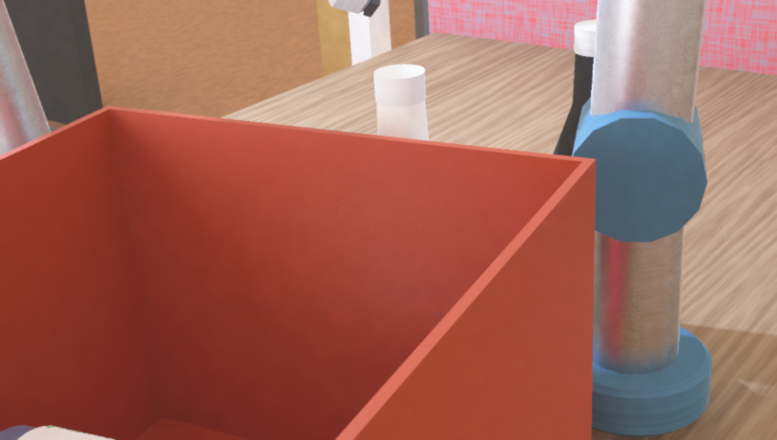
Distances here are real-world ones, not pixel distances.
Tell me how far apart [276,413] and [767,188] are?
0.574 meters

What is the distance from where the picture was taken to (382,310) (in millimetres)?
617

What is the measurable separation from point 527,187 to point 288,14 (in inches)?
163.75

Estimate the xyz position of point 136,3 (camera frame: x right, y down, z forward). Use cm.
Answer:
(-114.1, -98.3, 497.6)

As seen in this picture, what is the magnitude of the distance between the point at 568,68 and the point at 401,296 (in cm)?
89.7

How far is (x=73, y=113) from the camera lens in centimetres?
334.2

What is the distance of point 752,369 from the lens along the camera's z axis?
0.753 m

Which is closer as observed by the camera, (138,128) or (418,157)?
(418,157)

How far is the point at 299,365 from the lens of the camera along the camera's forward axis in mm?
663

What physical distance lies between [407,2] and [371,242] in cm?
416.1

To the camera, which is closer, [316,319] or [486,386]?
[486,386]

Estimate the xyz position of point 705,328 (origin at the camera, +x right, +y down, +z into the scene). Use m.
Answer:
(0.234, 0.080, 0.807)

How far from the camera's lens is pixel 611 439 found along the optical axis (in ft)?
2.263

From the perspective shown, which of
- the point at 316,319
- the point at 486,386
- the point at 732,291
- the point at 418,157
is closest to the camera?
the point at 486,386

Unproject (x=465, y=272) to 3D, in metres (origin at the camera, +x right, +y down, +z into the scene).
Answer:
(0.041, 0.028, 0.582)

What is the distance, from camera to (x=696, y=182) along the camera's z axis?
62.0 centimetres

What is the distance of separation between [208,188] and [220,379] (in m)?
0.134

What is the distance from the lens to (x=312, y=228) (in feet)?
2.023

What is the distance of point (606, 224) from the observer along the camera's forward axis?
0.642m

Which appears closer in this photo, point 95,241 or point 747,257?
point 95,241

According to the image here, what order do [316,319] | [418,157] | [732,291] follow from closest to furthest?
[418,157] → [316,319] → [732,291]

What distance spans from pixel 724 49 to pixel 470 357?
1087 mm

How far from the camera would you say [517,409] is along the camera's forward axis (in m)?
0.469
